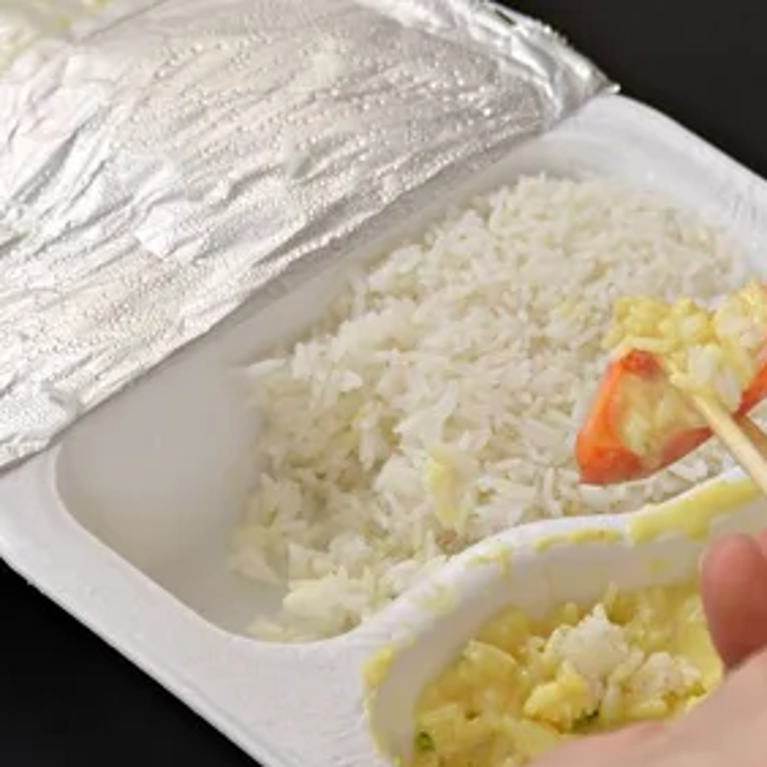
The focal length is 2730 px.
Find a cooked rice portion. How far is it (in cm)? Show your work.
Pixel: (466, 393)
Endpoints: (243, 572), (694, 218)
Size in pixels = sqrt((694 - 243)^2 + (572 - 218)^2) = 573 px
Real size: about 11.2 cm
Distance = focal length * real size / size in pixels = 2730 * 11.2 / 573 = 53.4 cm
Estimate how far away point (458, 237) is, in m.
0.557
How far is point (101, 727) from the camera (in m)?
0.476
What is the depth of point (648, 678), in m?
0.487
